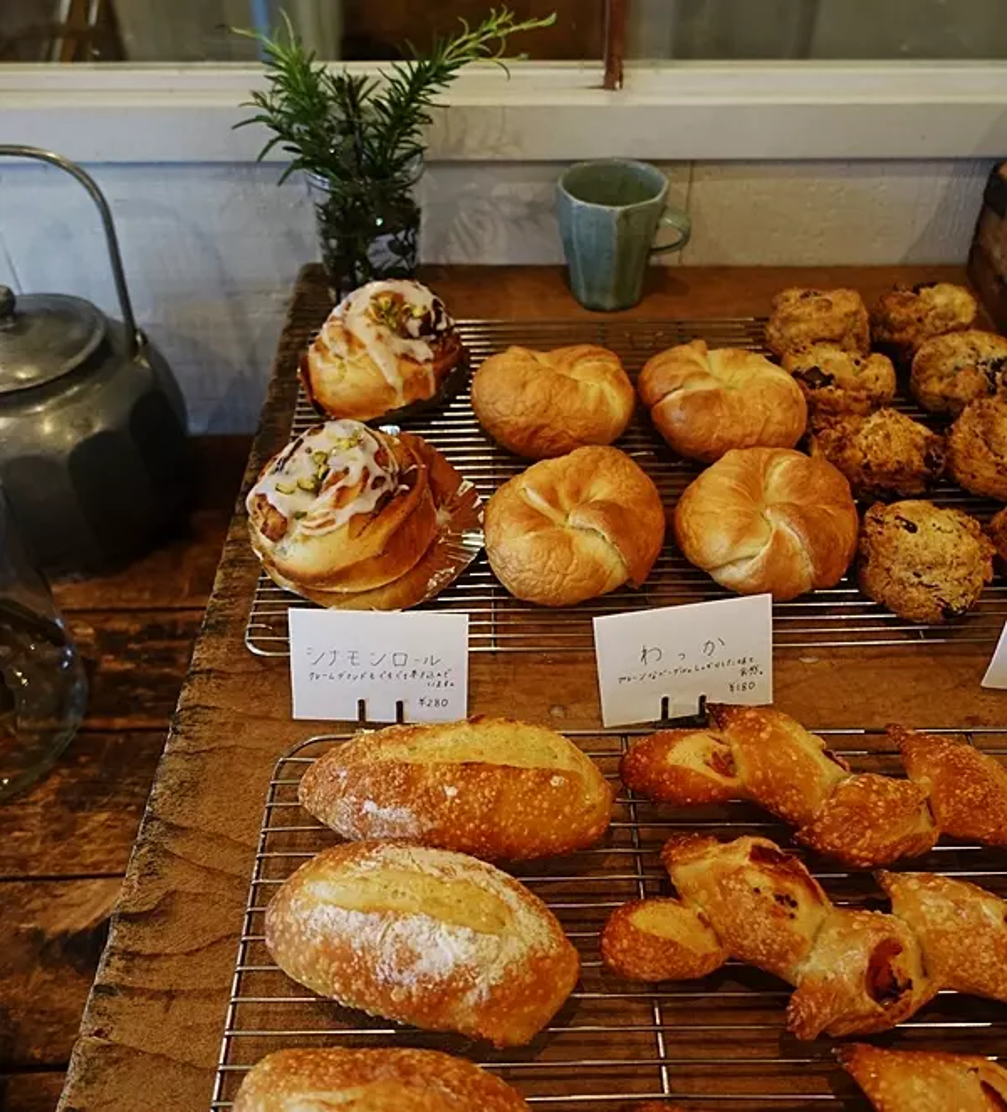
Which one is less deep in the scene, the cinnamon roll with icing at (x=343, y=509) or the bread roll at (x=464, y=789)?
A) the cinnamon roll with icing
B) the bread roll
B
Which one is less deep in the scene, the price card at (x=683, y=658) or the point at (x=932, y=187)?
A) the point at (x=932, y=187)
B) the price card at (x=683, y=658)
B
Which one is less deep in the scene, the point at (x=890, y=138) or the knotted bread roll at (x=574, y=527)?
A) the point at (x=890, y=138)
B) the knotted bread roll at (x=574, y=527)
B
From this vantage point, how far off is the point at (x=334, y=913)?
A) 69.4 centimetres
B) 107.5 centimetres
A
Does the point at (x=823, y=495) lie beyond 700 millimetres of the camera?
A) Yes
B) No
A
